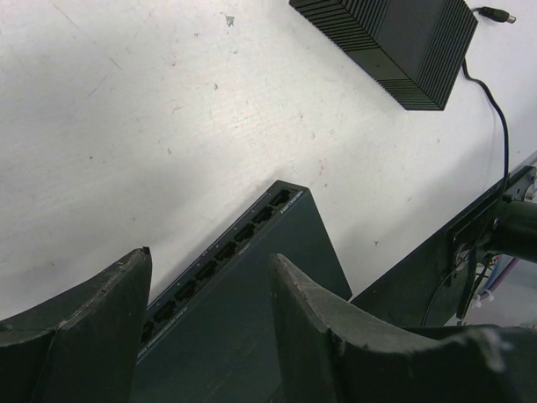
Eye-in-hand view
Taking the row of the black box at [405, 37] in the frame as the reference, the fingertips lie below it.
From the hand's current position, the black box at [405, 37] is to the right.
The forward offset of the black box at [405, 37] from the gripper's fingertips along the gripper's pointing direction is 5.4 inches.
